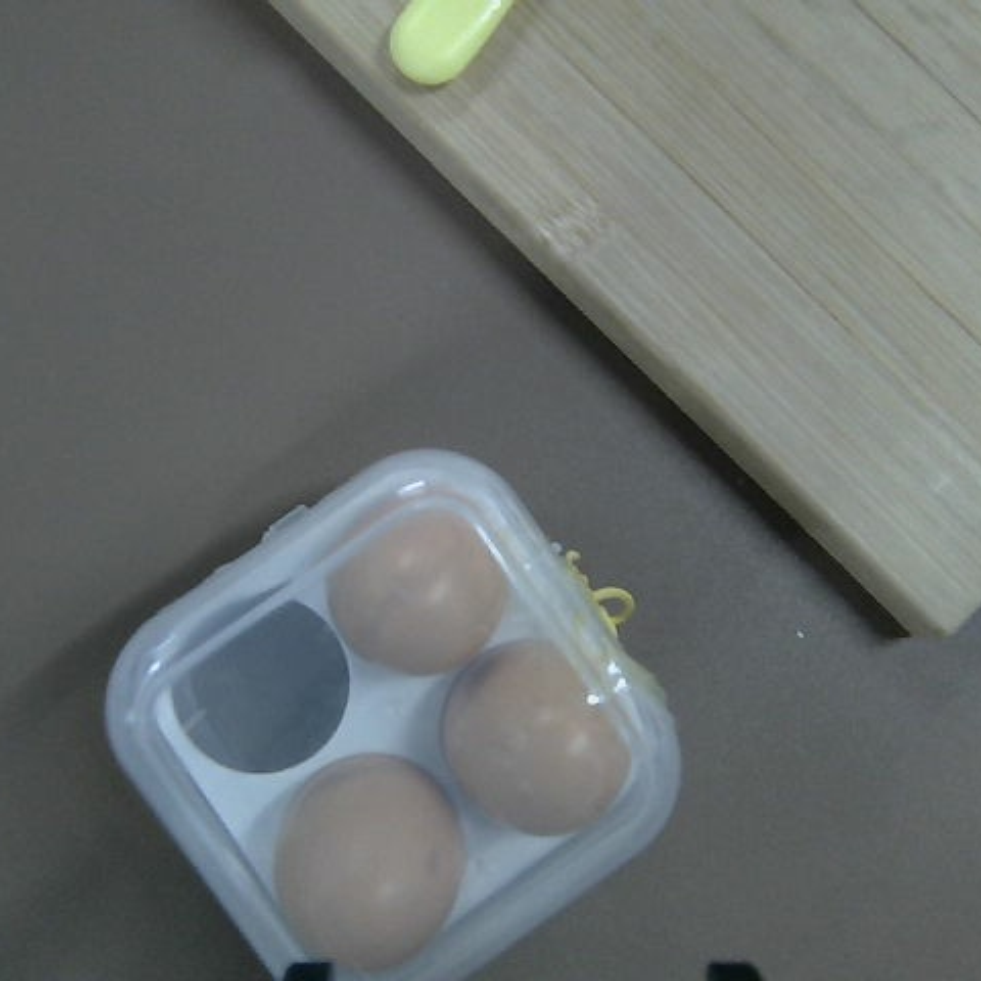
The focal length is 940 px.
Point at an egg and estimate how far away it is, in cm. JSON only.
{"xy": [368, 847], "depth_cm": 20.1}
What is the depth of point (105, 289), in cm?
26.5
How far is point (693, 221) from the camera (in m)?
0.252
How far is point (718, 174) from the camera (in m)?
0.253
